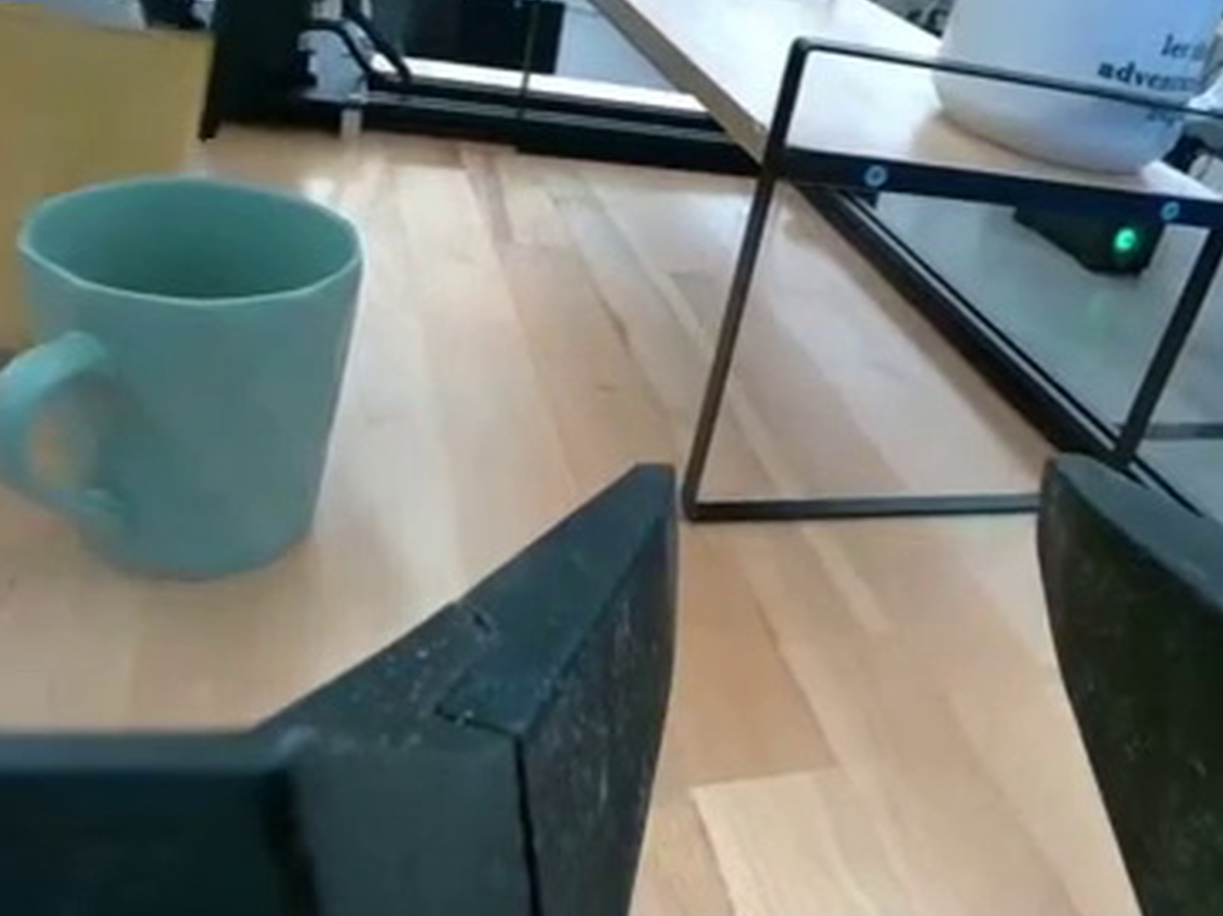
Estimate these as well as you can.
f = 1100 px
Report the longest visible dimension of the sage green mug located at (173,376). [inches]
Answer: 4.5in.
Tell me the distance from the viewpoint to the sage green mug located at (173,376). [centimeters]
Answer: 27.1cm.
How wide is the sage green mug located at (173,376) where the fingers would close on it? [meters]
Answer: 0.080m.
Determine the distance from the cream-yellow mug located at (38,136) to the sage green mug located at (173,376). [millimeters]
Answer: 130mm.
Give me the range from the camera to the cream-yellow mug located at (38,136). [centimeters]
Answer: 34.3cm.
